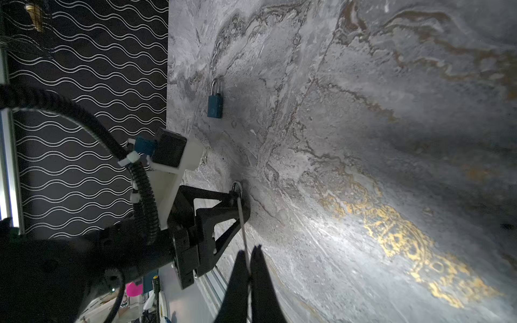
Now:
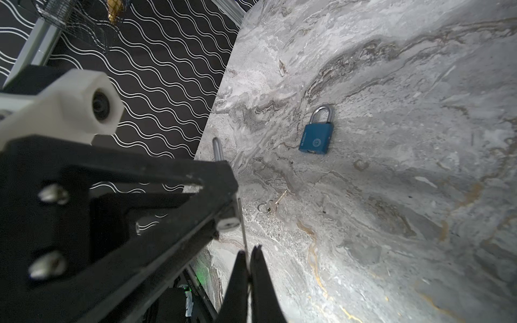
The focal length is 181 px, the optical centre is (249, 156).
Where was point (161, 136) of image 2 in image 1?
[133, 116]
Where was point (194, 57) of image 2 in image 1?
[135, 29]
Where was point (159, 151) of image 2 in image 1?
[136, 129]
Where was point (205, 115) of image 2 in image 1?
[165, 85]
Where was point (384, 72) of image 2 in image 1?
[240, 47]
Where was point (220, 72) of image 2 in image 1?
[166, 36]
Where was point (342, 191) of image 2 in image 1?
[228, 144]
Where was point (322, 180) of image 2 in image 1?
[221, 137]
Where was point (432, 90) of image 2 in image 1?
[256, 65]
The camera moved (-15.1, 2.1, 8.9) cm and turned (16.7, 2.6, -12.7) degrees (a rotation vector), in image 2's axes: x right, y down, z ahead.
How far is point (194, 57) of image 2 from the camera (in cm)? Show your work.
In image 1: (135, 29)
Lens distortion: small, but non-square pixels can throw off triangulation
Depth ≈ 60.0 cm
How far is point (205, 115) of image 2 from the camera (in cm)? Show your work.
In image 1: (165, 85)
Lens distortion: small
Corrected for the turn = (165, 85) rotated by (-16.7, -2.6, 12.7) degrees = (173, 124)
Parallax in x = 173 - 205 = -32 px
Pixels from centre = 173 - 249 = -76 px
Depth = (focal length * move right - pixels from centre * move ahead) / parallax = (181 * (-15.1) - (-76) * 8.9) / (-32) = (-2733.1 - (-676.4)) / (-32) = -2056.7 / (-32) = 64.3 cm
